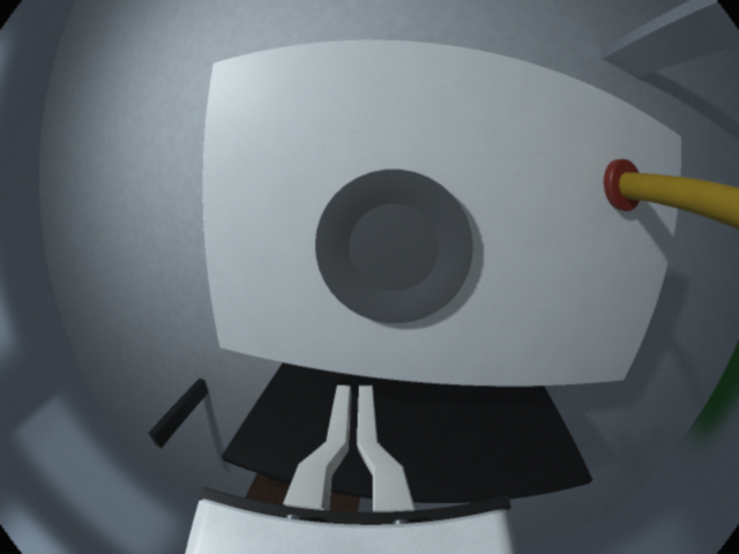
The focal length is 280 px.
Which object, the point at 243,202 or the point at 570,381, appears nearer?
the point at 243,202

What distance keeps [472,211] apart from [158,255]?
1.942 metres

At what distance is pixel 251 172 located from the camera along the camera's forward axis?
0.396 m

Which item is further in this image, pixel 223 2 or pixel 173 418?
pixel 173 418

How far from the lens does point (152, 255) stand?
1506 mm

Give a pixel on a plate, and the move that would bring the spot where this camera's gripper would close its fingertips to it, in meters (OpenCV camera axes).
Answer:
(394, 246), offset (0.043, -0.098, 0.282)

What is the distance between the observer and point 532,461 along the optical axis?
0.525m

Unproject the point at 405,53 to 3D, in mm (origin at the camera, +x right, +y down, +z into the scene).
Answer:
(53, -328, 311)

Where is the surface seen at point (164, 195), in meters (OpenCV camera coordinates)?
(-1.293, -0.514, 1.358)

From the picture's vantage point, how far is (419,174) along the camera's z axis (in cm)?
35.3

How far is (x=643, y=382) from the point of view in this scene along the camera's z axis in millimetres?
1350

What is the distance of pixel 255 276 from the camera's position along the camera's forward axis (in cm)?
45.2

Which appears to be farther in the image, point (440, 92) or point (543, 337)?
point (543, 337)

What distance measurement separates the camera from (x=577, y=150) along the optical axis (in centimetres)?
31.7

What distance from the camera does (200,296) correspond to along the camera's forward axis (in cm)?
154.0

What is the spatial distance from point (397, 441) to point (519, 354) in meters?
0.395

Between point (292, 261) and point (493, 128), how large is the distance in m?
0.372

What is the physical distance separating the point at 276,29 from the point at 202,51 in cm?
51.0
